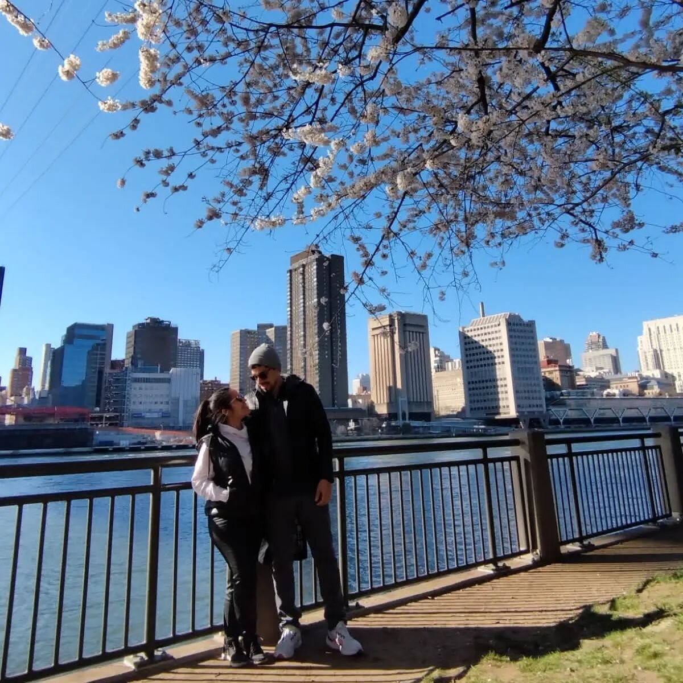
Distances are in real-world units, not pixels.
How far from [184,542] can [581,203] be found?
9153 millimetres

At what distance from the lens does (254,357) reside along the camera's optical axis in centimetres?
289

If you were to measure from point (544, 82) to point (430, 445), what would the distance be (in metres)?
2.88

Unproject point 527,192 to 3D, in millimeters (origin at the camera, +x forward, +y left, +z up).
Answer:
(5129, -1897, 1515)

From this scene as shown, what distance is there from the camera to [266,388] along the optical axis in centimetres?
291

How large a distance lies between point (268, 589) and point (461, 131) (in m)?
3.50

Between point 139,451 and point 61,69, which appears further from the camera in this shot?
point 139,451

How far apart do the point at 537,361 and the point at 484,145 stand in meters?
67.3

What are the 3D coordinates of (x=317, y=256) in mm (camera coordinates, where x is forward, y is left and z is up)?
(4852, 227, 819)

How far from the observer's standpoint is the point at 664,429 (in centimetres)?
578

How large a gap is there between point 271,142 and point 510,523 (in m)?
3.94

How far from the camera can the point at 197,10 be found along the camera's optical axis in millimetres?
3393

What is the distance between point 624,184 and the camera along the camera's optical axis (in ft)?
16.9

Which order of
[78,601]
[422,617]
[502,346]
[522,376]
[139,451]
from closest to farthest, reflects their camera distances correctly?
[422,617] < [78,601] < [502,346] < [139,451] < [522,376]

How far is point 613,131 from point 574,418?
7282cm

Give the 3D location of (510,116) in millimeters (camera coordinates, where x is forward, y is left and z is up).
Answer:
(4102, -1373, 1832)

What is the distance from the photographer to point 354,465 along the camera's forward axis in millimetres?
18469

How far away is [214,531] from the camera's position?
8.63ft

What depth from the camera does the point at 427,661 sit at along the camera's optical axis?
2523 millimetres

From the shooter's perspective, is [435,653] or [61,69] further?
[61,69]

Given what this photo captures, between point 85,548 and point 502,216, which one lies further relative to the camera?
point 502,216

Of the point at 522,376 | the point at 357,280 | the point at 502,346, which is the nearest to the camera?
the point at 357,280

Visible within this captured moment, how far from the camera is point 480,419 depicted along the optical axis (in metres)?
67.9
